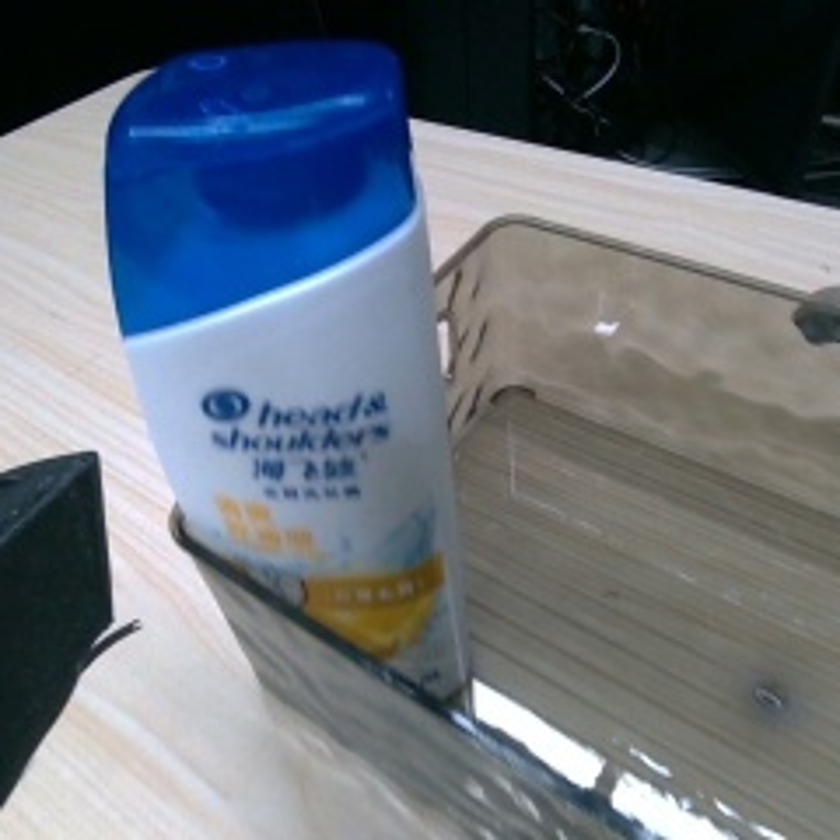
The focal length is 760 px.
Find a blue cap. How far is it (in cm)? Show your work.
Pixel: (257, 166)
Opposite edges: (106, 201), (408, 163)
Apparent size = sqrt((408 - 106)^2 + (201 - 163)^2) = 304 px
Physical size: about 4.5 cm
Depth = focal length * physical size / apparent size = 760 * 4.5 / 304 = 11.2 cm
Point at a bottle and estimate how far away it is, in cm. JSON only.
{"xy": [271, 271], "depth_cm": 11.2}
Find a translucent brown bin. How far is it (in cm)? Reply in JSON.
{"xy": [684, 404], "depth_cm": 26.1}
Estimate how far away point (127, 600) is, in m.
0.251
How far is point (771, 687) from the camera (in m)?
0.210
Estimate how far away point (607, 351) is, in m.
0.267
